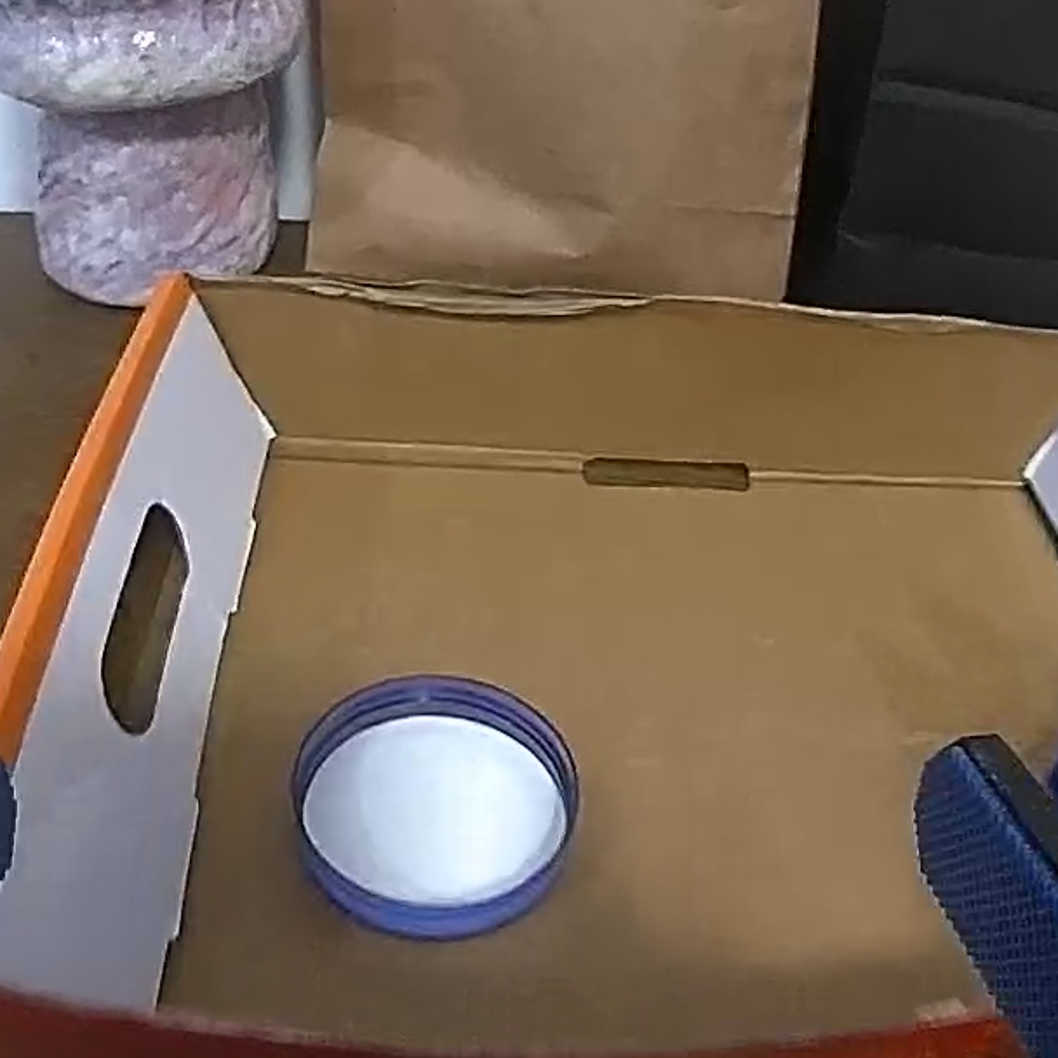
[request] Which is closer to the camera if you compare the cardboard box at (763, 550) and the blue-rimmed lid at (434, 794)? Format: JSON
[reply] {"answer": "blue-rimmed lid"}
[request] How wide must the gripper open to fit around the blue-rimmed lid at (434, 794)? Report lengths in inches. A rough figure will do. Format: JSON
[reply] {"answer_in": 3}
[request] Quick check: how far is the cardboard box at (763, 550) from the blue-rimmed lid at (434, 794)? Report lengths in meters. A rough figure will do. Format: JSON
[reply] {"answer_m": 0.14}
